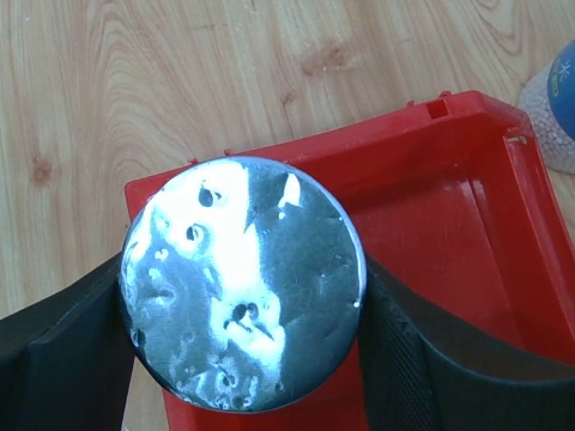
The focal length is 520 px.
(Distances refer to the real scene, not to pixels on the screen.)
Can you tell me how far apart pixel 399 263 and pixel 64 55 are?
220 mm

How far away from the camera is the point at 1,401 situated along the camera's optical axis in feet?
0.233

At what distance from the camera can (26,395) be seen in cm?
7.8

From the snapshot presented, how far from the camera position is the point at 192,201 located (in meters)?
0.111

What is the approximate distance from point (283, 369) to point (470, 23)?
24.4cm

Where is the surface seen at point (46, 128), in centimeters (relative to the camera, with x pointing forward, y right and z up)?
(28.1, -13.5, 4.9)

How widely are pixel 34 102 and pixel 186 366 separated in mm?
234

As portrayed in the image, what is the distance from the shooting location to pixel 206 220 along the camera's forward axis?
0.111 metres

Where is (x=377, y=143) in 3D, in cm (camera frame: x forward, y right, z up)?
(19.8, 3.4, 2.8)

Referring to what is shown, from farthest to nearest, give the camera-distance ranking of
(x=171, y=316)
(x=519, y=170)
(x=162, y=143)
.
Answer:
(x=162, y=143) → (x=519, y=170) → (x=171, y=316)

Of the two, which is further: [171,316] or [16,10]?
[16,10]

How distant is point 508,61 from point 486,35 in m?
0.019

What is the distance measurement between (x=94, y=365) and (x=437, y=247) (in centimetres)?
19.7

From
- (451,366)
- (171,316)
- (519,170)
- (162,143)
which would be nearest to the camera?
(451,366)

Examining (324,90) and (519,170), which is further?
(324,90)

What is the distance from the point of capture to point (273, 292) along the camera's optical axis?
110mm

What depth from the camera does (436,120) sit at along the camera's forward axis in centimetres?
19.5

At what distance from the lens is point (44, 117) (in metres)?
0.282

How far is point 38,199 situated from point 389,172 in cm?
18.7

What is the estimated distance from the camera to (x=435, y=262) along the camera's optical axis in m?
0.263

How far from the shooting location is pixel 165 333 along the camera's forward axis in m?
0.109

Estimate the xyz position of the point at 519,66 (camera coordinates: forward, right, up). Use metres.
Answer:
(0.278, 0.125, 0.080)

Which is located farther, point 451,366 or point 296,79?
point 296,79
